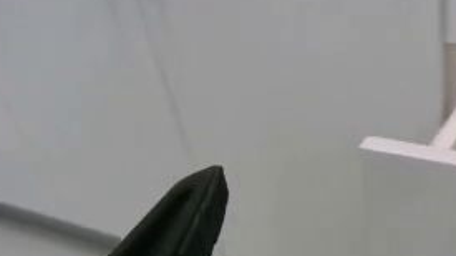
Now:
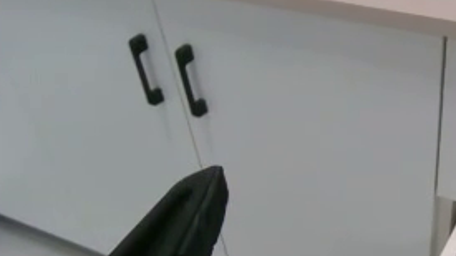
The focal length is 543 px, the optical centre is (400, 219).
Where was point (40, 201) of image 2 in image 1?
[1, 164]
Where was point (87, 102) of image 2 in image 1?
[31, 9]
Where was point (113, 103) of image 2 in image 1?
[59, 3]
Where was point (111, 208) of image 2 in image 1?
[75, 156]
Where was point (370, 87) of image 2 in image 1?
out of view
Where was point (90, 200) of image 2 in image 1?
[51, 150]
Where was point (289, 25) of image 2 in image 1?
out of view
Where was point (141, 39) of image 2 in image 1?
out of view
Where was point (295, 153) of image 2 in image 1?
[269, 21]
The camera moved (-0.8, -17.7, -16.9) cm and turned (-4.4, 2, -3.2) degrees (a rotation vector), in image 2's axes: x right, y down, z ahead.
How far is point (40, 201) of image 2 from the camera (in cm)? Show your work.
In image 1: (1, 164)
Lens distortion: small
With the camera's turn undone = (1, 164) rotated by (4.4, -2, 3.2) degrees = (-29, 96)
Disparity in y = 96 − 201 = -105 px
Pixels from centre = 96 − 219 = -123 px
Depth = (focal length × move down − pixels from centre × move ahead) ÷ disparity = (543 × (-17.7) − (-123) × (-16.9)) ÷ (-105) = (-9611.1 − 2078.7) ÷ (-105) = -11689.8 ÷ (-105) = 111.3 cm
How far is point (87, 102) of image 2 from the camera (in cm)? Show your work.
In image 1: (31, 9)
Lens distortion: too large to triangulate
Depth by eye ≈ 83.9 cm
